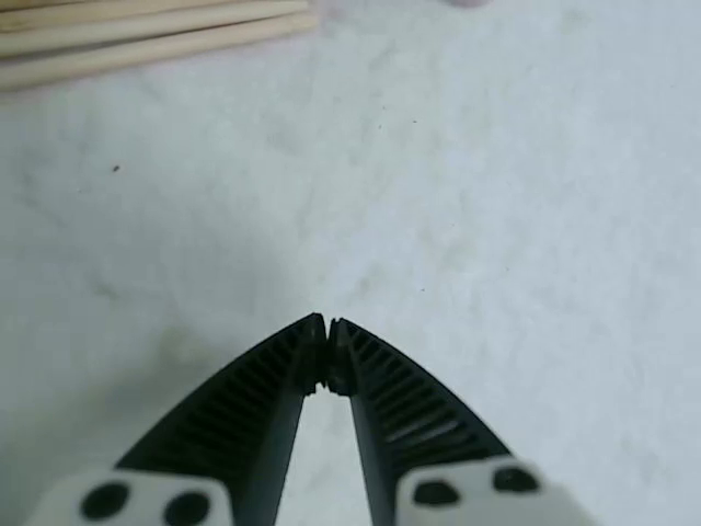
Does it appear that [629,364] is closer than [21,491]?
No

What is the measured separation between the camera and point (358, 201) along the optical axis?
0.17 metres

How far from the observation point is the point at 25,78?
13.1cm

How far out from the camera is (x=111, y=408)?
0.432 ft

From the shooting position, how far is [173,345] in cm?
13.9

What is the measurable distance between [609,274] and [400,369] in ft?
0.43

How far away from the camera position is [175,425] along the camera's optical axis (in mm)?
92

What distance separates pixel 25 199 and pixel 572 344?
0.19 m

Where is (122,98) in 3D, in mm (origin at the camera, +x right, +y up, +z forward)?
(-68, 48, 143)

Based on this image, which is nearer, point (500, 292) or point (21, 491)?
point (21, 491)

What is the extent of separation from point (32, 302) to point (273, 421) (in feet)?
0.26

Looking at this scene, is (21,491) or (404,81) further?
(404,81)

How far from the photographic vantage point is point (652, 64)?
0.23 meters

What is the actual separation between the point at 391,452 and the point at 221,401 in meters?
0.04

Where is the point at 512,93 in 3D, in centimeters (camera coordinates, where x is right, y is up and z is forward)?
(6.0, 6.7, 19.6)

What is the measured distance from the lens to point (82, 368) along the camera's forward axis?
0.13m

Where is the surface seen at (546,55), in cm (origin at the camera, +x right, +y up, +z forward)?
(7.7, 8.6, 20.5)

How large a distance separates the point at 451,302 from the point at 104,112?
12.3 centimetres

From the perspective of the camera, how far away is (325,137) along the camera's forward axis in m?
0.16

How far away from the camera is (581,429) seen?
0.19 m

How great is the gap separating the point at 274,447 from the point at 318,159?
9.6 cm
